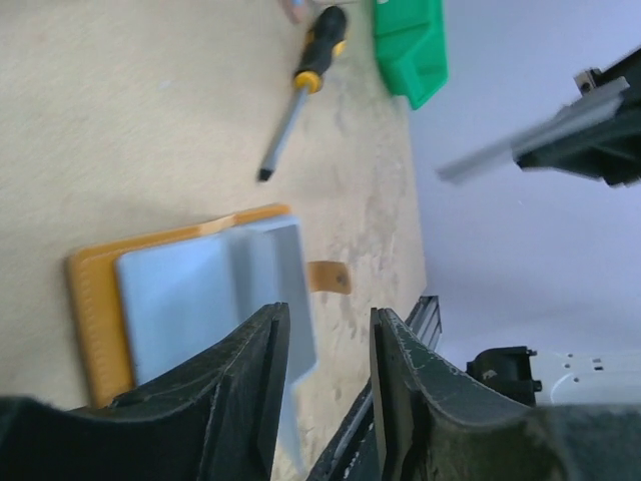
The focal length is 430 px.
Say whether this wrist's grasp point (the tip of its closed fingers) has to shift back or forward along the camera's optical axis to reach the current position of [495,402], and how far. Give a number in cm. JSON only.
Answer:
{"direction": "back", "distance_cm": 7.9}

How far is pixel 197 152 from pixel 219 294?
0.070 metres

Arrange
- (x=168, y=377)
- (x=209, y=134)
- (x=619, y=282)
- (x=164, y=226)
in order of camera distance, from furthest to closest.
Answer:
(x=619, y=282) → (x=209, y=134) → (x=164, y=226) → (x=168, y=377)

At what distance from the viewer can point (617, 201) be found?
0.647m

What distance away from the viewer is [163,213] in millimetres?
187

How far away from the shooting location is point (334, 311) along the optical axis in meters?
0.350

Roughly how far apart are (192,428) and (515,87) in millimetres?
758

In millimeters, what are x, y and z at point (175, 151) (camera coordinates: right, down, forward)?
(-64, -40, 197)

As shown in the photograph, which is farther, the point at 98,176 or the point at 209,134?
the point at 209,134

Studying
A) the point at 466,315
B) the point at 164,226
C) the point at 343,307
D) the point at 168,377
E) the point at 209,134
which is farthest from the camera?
the point at 466,315

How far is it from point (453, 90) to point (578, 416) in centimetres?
77.2

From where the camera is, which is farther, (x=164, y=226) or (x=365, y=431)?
(x=365, y=431)

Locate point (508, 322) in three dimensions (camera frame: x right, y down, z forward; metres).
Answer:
(0.339, 0.147, 0.752)

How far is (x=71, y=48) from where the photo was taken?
0.507 ft

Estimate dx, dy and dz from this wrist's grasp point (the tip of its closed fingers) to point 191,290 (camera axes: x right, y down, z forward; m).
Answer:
(-0.055, -0.005, 0.032)

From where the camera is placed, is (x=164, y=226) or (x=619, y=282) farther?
(x=619, y=282)

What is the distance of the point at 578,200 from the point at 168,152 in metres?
0.682

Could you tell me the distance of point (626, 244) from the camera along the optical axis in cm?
65.2

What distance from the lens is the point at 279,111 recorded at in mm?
295

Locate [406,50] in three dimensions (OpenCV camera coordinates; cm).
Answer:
(10.7, -23.5, 52.7)

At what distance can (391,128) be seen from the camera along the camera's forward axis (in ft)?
1.979

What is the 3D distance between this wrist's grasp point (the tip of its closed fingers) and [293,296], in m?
0.104

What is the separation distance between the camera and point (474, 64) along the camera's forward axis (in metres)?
0.703

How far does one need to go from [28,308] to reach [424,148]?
70.7 centimetres

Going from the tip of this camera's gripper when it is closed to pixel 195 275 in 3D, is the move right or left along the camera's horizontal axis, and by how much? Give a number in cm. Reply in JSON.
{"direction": "left", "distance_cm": 5.4}

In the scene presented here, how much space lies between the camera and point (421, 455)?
0.062 meters

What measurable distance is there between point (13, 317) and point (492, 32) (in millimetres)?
759
